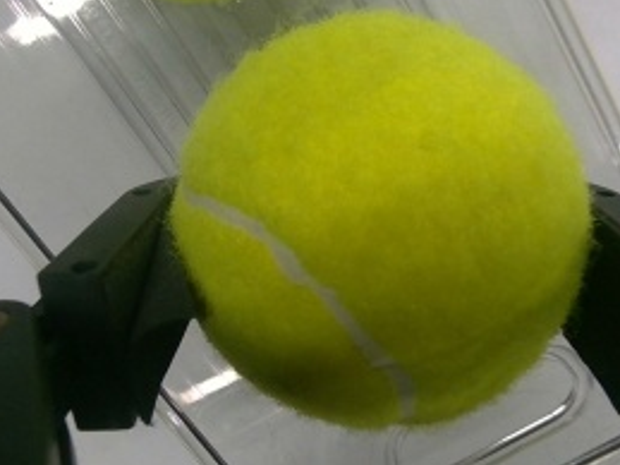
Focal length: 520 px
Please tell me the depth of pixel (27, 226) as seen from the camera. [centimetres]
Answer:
17.7 centimetres
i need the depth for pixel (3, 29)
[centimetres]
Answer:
15.9 centimetres
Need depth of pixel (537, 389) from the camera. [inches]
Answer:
7.1 inches
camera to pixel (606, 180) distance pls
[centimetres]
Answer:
16.0 centimetres
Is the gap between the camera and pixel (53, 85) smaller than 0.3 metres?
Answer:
yes
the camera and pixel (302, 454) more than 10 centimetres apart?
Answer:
yes
